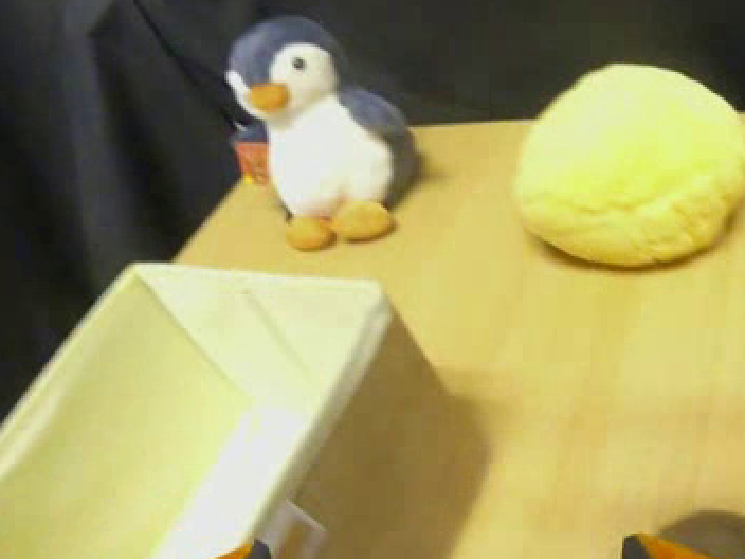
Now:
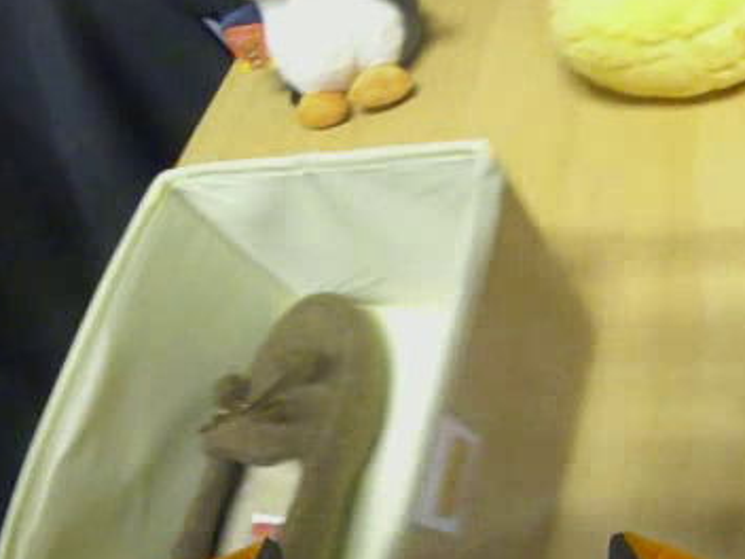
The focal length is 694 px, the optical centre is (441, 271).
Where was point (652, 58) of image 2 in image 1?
[594, 226]
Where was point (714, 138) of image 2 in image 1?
[648, 308]
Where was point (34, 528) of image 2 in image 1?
out of view
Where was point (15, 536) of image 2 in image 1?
out of view
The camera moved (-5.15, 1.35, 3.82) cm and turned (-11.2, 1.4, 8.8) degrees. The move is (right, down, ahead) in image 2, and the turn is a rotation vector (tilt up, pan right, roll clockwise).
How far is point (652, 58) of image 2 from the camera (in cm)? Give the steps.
Match in image 1: (594, 226)
Lens distortion: too large to triangulate
Depth by eye ≈ 38.9 cm
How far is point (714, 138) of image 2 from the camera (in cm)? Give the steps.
Match in image 1: (648, 308)
Lens distortion: too large to triangulate
Depth by eye ≈ 41.6 cm
